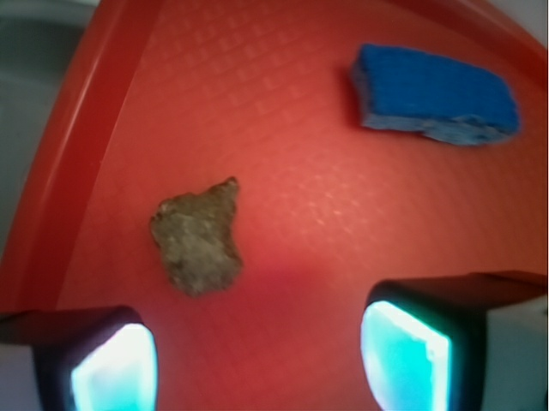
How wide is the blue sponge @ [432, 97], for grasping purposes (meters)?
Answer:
My estimate is 0.032 meters.
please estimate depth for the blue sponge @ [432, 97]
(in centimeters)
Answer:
Close to 10.3 centimeters.
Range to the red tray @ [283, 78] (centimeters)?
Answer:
The depth is 11.5 centimeters.
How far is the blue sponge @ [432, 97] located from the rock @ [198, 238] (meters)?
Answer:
~0.100 meters
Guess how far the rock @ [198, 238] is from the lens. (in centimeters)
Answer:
Estimated at 8.2 centimeters.
